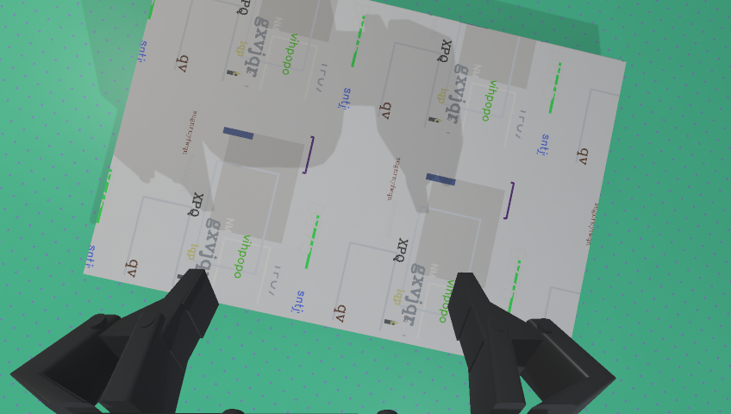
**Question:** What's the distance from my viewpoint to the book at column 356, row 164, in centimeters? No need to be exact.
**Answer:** 15cm from the camera.

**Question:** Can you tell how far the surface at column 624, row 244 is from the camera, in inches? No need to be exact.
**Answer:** Depth: 6in.

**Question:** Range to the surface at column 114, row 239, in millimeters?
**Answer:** It's roughly 143mm from the lens.

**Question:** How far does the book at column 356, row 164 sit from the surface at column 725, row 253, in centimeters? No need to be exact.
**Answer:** Looks like 22cm.

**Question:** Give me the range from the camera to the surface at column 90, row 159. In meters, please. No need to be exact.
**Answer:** Close to 0.16m.

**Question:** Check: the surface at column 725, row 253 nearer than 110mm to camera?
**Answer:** no

